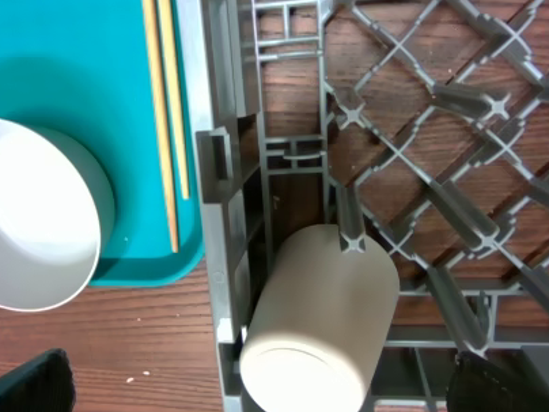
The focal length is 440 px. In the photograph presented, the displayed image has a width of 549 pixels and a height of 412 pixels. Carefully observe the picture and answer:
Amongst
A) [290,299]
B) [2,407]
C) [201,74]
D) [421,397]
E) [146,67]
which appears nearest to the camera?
[2,407]

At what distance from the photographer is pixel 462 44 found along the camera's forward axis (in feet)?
0.790

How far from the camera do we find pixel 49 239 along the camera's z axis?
11.88 inches

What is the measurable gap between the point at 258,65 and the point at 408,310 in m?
0.179

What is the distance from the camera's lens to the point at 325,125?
9.67 inches

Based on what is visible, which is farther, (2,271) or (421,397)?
(2,271)

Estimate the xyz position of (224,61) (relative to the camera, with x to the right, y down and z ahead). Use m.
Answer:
(-0.020, -0.059, 0.180)

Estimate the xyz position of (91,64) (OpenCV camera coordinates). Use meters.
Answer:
(-0.112, -0.086, 0.265)

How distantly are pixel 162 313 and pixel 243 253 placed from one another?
136 millimetres

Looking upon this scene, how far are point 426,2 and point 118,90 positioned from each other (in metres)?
0.181

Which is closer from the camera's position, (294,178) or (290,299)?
(290,299)

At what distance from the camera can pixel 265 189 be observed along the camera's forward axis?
0.851 ft

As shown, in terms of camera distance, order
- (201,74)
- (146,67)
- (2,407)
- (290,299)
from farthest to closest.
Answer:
(146,67)
(290,299)
(201,74)
(2,407)

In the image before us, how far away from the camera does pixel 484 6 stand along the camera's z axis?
23.1cm

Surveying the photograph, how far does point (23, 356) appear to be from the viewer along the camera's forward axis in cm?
34.5

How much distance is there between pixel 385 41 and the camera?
0.773ft

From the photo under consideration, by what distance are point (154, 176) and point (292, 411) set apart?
0.164 meters

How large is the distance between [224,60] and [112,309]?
0.721 feet

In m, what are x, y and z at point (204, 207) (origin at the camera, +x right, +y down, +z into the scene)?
(-0.028, 0.001, 0.178)

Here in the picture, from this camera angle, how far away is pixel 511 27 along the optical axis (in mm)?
227

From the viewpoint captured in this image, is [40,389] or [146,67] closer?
[40,389]

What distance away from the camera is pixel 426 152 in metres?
0.260

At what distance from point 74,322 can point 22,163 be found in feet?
0.414
